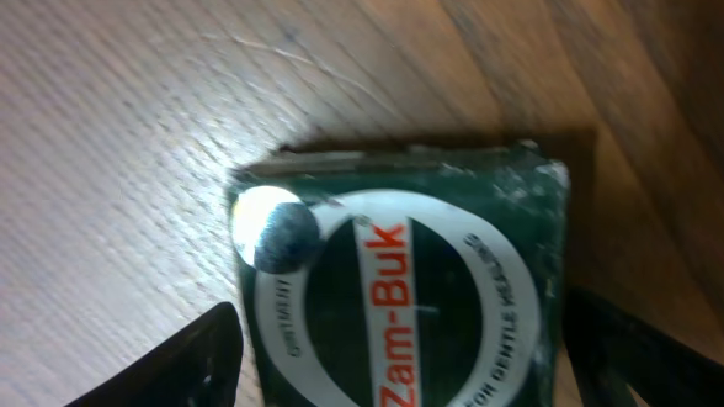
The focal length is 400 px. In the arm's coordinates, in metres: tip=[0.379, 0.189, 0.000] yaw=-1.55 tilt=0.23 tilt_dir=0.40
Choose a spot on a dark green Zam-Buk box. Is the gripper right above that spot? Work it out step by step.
Dark green Zam-Buk box: at (398, 246)
Going straight down, the gripper lands at: (389, 330)
Gap right in the picture ~ 0.004 m
Gap up in the picture ~ 0.026 m
Picture right, in the arm's axes = (cos(yaw), sin(yaw)) = (cos(-1.55), sin(-1.55)) = (0.021, -1.000)
Picture up, in the arm's axes = (-sin(yaw), cos(yaw)) = (1.000, 0.021)
Move = gap right * picture right + gap up * picture up = 0.004 * (0.021, -1.000) + 0.026 * (1.000, 0.021) = (0.026, -0.003) m
New position = tip + move = (0.379, 0.189) + (0.026, -0.003) = (0.405, 0.186) m
Length of the move = sqrt(0.026**2 + (-0.003)**2) = 0.026 m
Lined up (within 0.02 m)? 0.026 >= 0.02, so no
